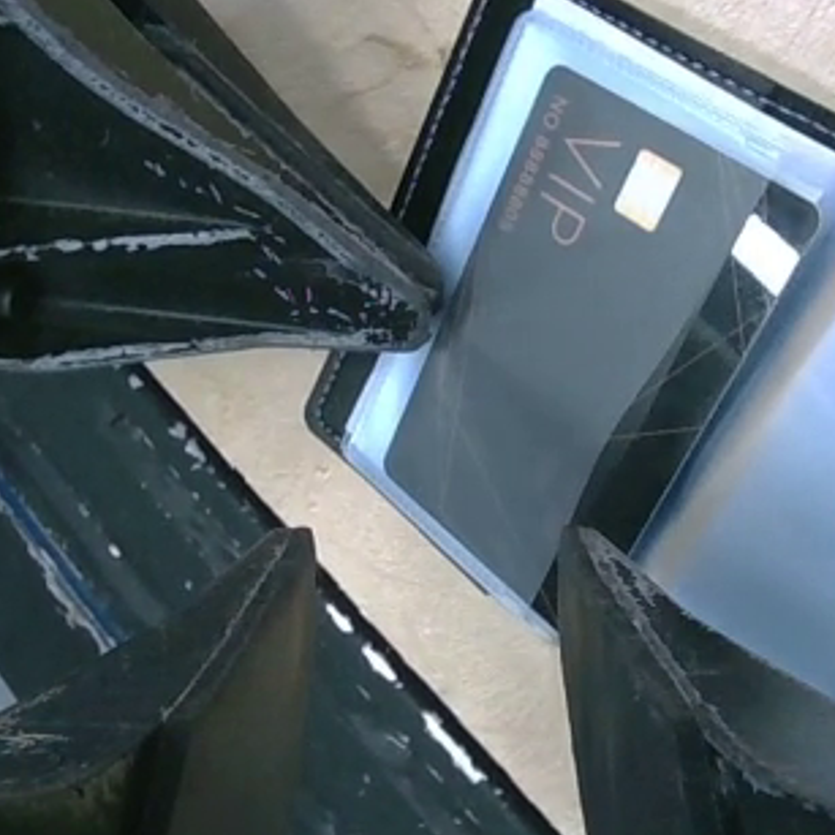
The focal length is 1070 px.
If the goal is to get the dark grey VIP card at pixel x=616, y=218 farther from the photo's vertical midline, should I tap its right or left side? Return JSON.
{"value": "left"}
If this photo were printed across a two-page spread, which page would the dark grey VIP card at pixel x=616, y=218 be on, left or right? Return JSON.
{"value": "right"}
